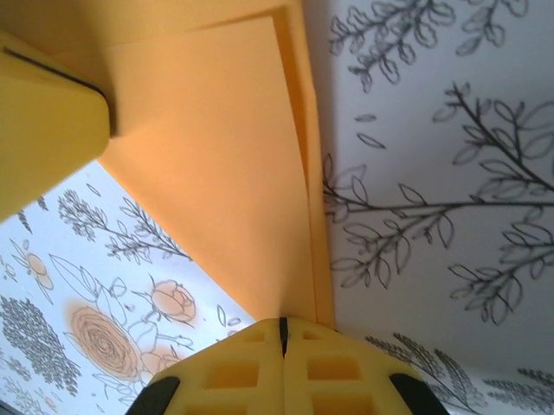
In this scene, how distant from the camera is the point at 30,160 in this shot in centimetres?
6.9

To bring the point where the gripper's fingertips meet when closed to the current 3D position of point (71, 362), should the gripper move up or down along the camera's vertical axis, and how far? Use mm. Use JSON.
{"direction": "down", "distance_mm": 41}

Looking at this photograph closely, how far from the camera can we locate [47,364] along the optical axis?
0.585ft

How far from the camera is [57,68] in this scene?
8.2 centimetres

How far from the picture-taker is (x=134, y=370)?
0.14 metres

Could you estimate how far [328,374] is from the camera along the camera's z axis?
0.07 m

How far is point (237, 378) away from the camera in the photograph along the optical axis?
71mm

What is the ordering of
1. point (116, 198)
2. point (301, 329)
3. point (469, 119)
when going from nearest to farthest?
point (469, 119)
point (301, 329)
point (116, 198)

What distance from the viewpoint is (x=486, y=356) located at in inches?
2.88

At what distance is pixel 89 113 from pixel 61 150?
0.01 m

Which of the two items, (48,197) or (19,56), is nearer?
(19,56)

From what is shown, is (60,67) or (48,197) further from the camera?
(48,197)

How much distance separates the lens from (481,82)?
55 millimetres

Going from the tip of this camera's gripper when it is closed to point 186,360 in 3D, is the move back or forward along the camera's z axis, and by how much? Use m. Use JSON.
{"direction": "back", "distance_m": 0.026}

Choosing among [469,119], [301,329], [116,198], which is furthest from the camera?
[116,198]

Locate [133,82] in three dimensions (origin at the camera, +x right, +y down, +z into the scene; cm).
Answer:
(-3.5, -3.0, 8.2)

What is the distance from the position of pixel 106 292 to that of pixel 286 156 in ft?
0.32

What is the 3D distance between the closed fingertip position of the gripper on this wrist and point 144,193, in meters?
0.06

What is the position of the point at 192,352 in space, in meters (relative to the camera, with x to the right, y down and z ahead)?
(-0.031, 0.051, 0.118)

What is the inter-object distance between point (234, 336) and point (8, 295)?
0.15m

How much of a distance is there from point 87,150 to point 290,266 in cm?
5.8

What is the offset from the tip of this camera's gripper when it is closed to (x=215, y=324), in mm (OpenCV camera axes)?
(-21, 2, 14)

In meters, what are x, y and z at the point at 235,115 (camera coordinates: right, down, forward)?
(-0.010, -0.020, 0.073)

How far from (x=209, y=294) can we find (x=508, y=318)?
0.08 meters

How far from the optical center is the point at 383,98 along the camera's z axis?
0.06m

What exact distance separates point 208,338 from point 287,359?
5.2 cm

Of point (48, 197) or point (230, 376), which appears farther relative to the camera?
point (48, 197)
